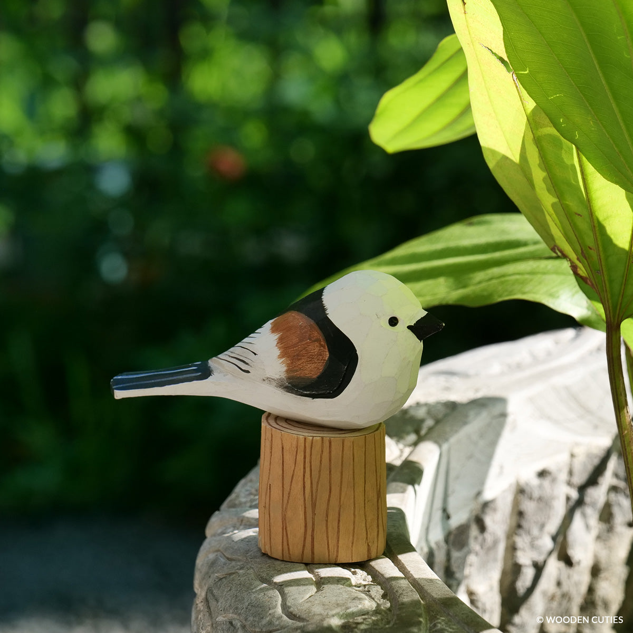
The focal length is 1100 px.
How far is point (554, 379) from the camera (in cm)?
46.2
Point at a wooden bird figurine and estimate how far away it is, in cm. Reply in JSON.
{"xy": [316, 356], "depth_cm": 33.2}
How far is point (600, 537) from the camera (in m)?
0.451
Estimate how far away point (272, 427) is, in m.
0.341
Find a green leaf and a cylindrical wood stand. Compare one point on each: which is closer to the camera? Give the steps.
Green leaf: at (484, 266), depth ≈ 40.0 cm
Cylindrical wood stand: at (322, 491), depth ≈ 33.3 cm
Compare the depths: 33.3 < 40.0
Answer: cylindrical wood stand
